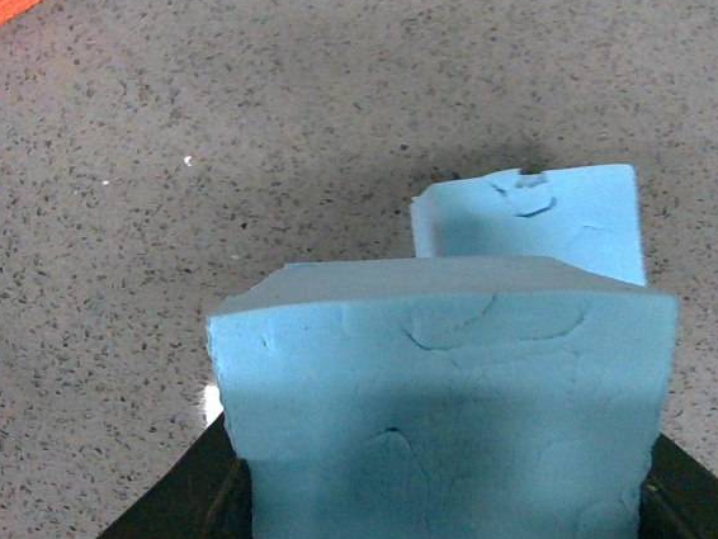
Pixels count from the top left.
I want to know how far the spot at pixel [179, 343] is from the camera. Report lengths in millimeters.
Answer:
The depth is 203 millimeters.
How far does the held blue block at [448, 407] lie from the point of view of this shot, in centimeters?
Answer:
Around 6.5 centimeters.
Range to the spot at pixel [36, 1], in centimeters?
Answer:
20.4 centimeters, roughly.
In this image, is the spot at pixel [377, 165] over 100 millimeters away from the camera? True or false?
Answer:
True.
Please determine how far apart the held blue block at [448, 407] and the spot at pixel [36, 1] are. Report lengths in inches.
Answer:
I'd say 9.2 inches.
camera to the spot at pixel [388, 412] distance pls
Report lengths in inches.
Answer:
Depth: 2.6 inches.
